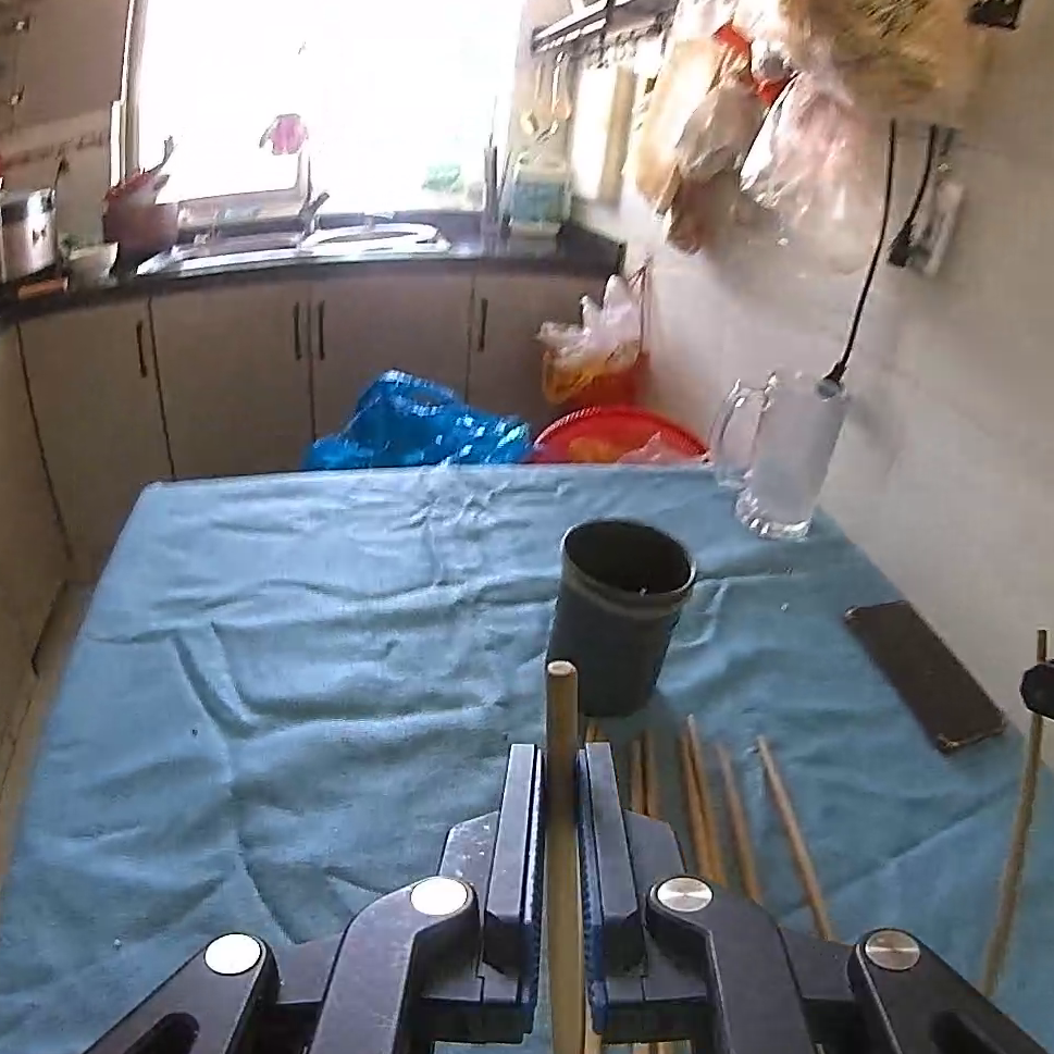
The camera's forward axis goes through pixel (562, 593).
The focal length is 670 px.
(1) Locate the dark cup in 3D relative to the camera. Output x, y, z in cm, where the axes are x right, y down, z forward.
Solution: 3.6, -2.2, 42.2
